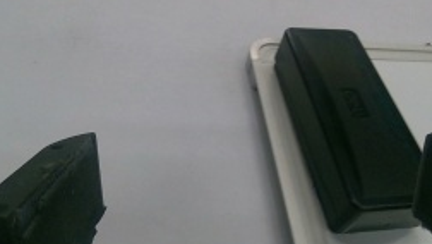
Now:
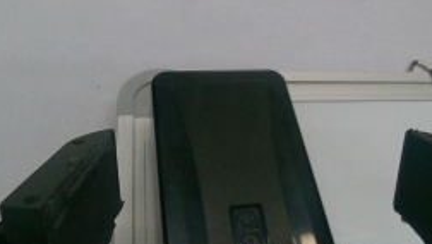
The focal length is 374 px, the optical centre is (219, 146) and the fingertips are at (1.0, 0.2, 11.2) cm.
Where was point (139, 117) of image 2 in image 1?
[264, 62]
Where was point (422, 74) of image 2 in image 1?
out of view
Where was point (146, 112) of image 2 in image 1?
[267, 59]
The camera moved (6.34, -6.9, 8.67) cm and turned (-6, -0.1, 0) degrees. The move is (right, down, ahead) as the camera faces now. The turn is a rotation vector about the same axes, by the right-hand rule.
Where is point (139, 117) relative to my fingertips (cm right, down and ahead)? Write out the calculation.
In image 1: (264, 62)
Lens distortion: small
Without the rotation = (264, 62) rotated by (6, 0.1, 0) degrees = (266, 20)
Shift in x = 266 − 139 = 127 px
Pixels from centre = 266 − 219 = 47 px
Depth = (focal length × move right − pixels from centre × move ahead) / shift = (374 × 6.34 − 47 × 8.67) / 127 = (2371.16 − 407.49) / 127 = 1963.67 / 127 = 15.5 cm
Right of the camera = (x − centre x) × depth / focal length = (139 − 219) × 15.5 / 374 = -3.3 cm
Down from the camera = (y − centre y) × depth / focal length = (117 − 146) × 15.5 / 374 = -1.2 cm
From the fingertips = (right, down, depth) − fingertips = (-3.3, -1.2, 15.5) − (1.0, 0.2, 11.2) = (-4.3, -1.4, 4.3) cm
Between the fingers? no
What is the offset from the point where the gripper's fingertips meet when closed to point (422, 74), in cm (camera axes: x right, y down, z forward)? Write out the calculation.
In image 1: out of view, so can't triangulate
Depth by eye ≈ 18.6 cm
Right of the camera = (x − centre x) × depth / focal length = (422 − 219) × 18.6 / 374 = 10.1 cm
Down from the camera = (y − centre y) × depth / focal length = (74 − 146) × 18.6 / 374 = -3.6 cm
From the fingertips = (right, down, depth) − fingertips = (10.1, -3.6, 18.6) − (1.0, 0.2, 11.2) = (9.1, -3.8, 7.4) cm
Between the fingers? no
